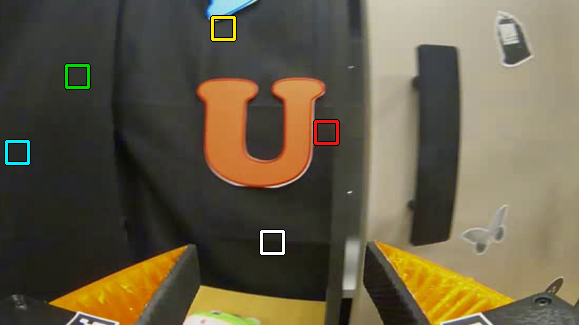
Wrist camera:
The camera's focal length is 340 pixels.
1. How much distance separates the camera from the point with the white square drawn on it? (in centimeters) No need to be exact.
78
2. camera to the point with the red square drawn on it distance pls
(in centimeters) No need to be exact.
72
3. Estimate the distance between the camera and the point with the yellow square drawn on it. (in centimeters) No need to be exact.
74
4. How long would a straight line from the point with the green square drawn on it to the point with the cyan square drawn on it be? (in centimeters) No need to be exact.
26
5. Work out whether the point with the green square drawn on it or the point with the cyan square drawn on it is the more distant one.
point with the green square drawn on it
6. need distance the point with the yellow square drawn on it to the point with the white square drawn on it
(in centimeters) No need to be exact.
60
